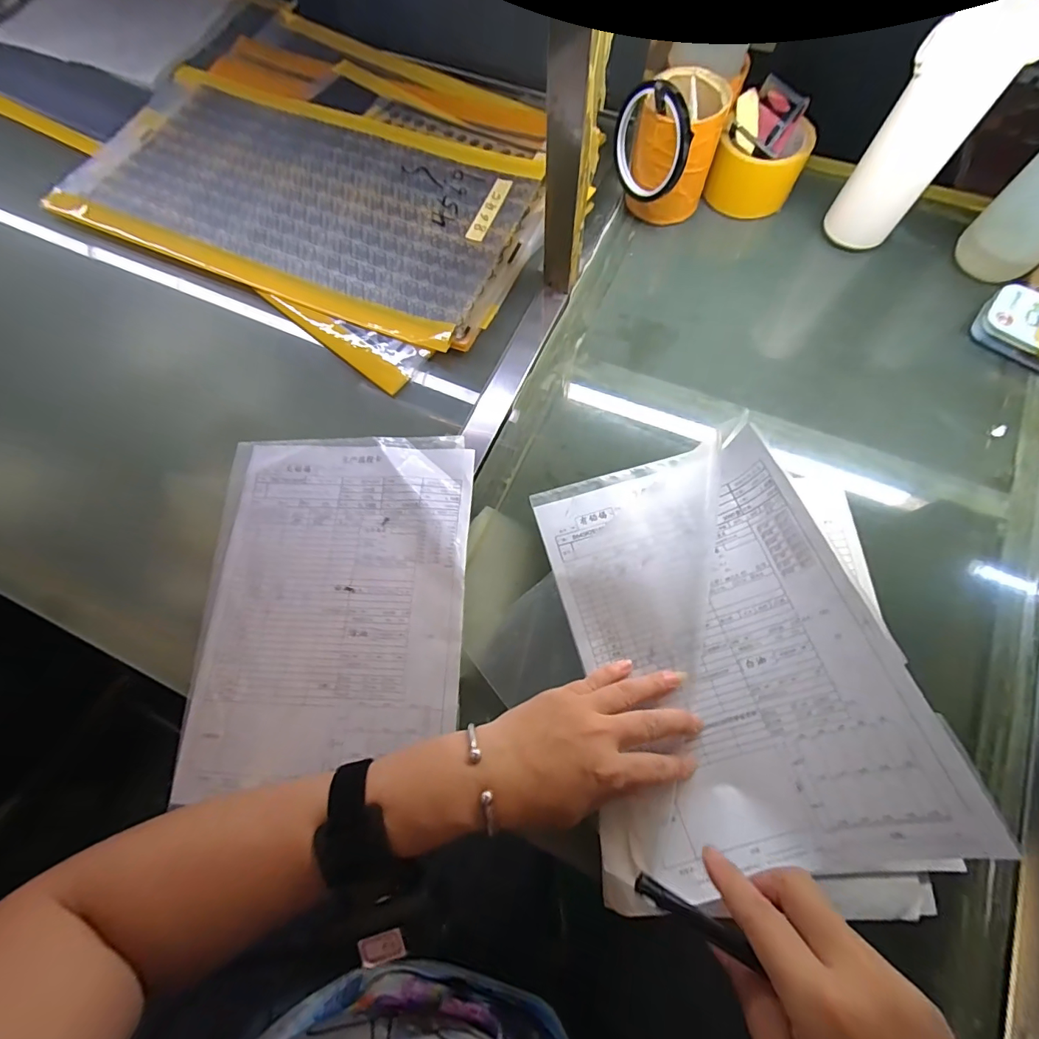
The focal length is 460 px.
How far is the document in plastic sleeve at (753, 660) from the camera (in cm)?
32.8
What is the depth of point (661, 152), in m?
0.439
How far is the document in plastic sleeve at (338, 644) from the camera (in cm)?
39.3
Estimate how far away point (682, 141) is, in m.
0.443
